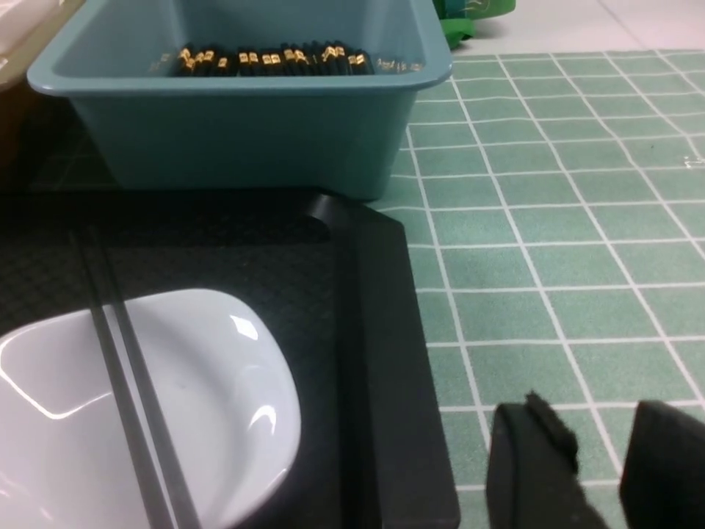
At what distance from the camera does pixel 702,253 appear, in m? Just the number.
0.356
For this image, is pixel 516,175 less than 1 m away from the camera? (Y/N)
Y
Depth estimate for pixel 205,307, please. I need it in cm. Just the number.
29.0
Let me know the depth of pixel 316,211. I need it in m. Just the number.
0.380
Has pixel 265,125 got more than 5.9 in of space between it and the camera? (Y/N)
Y
